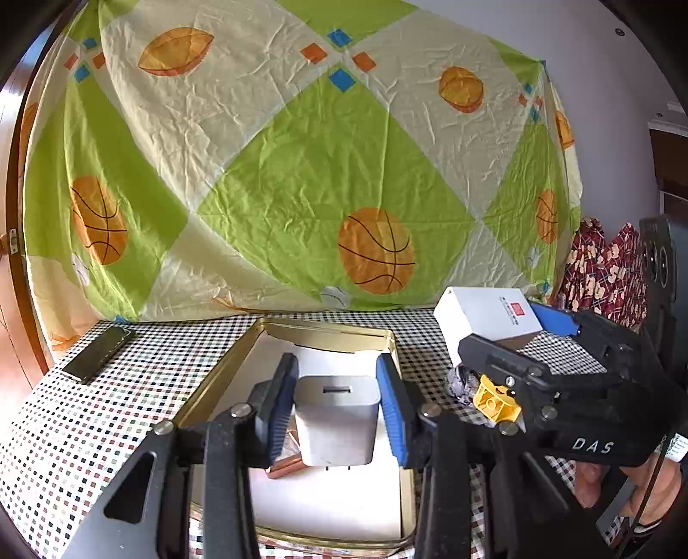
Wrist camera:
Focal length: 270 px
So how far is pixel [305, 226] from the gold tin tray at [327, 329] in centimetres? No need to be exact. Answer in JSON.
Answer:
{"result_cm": 17}
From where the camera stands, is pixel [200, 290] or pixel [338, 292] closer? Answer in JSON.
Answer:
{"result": "pixel [200, 290]"}
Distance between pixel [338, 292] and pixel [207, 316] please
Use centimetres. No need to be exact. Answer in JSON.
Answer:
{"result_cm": 25}
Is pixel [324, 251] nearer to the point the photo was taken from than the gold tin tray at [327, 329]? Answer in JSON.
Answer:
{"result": false}
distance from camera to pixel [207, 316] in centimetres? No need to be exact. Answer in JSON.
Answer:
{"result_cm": 44}
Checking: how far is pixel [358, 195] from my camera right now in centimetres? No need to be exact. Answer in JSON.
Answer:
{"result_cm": 41}
